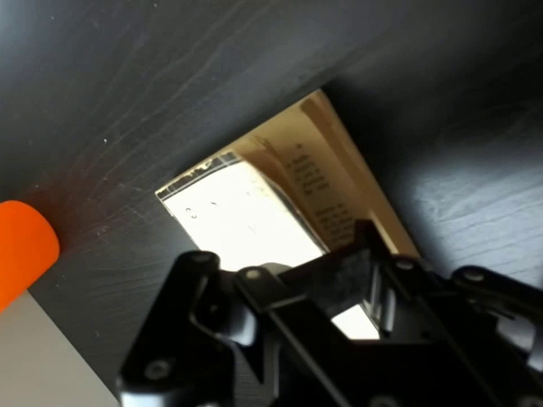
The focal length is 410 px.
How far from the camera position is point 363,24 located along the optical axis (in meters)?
0.154

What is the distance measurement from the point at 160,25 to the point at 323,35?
0.079 m

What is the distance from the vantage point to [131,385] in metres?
0.080

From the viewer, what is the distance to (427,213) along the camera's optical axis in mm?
180

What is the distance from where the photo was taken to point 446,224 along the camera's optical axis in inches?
7.04

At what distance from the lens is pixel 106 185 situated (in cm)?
26.5

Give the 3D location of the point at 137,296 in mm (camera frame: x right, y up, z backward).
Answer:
(-100, -70, -312)

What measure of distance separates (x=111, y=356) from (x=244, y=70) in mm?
308

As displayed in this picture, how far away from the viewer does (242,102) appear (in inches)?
7.59

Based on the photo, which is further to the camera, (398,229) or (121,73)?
(121,73)

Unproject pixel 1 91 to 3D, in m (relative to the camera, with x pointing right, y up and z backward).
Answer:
(-0.169, 0.070, -0.264)

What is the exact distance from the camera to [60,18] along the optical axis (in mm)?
216

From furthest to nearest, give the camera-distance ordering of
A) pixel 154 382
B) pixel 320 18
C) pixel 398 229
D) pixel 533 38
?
1. pixel 398 229
2. pixel 320 18
3. pixel 533 38
4. pixel 154 382

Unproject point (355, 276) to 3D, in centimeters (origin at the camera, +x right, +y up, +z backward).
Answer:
(2.5, -2.1, -12.2)

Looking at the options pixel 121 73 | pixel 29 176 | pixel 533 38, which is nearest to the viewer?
pixel 533 38

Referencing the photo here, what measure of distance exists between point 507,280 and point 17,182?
0.318 metres

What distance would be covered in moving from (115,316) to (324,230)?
0.796 ft

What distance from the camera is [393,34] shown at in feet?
0.498

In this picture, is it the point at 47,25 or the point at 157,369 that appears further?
the point at 47,25

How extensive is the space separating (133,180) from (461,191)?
181 mm

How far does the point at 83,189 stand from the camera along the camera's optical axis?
27.6cm

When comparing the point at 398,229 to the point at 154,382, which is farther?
the point at 398,229
